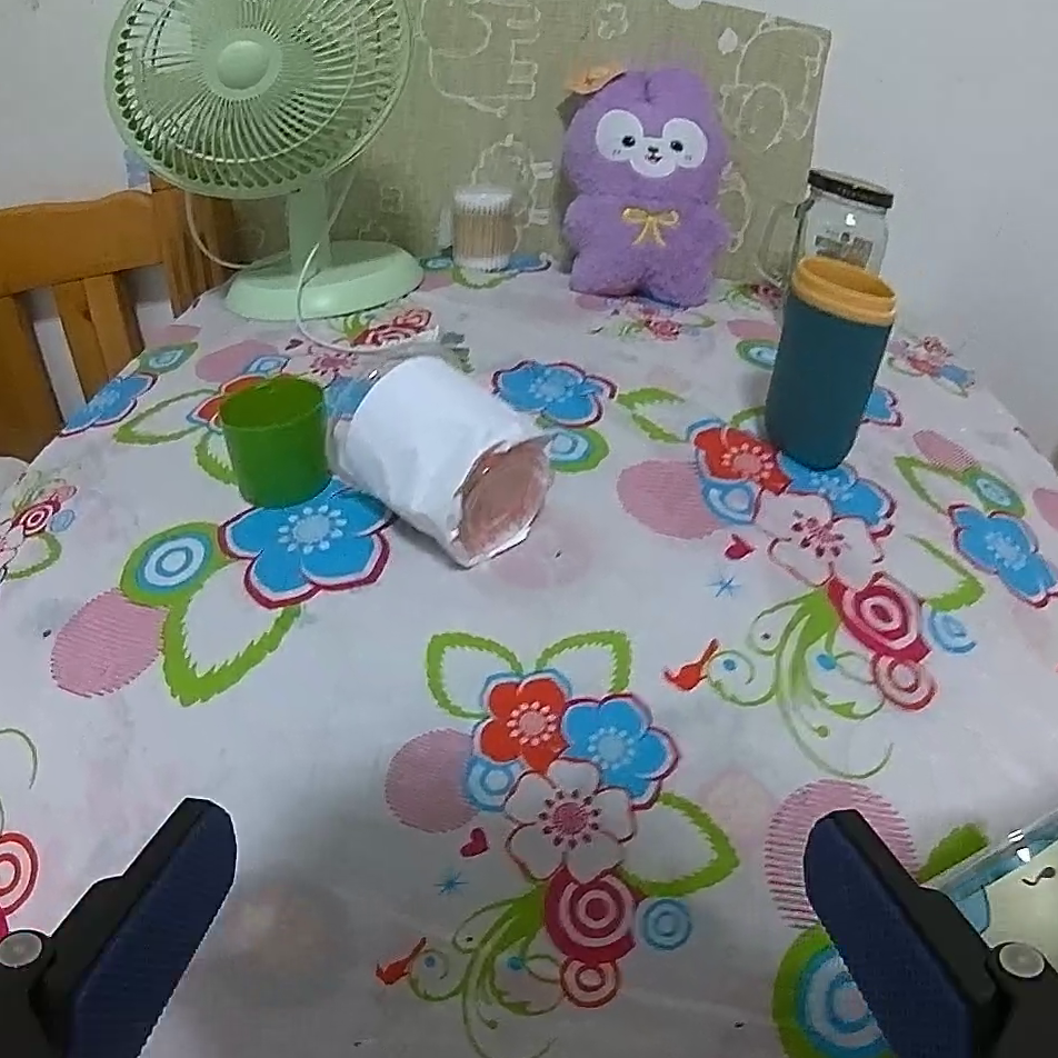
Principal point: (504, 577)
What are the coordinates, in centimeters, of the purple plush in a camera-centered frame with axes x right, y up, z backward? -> 10.5, 33.0, -46.0
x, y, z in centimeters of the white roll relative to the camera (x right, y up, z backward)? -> -2.9, 5.7, -25.2
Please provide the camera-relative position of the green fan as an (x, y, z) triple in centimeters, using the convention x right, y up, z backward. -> -16.0, 34.0, -30.7
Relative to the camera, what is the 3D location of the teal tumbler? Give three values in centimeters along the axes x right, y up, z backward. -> 15.9, 12.5, -30.7
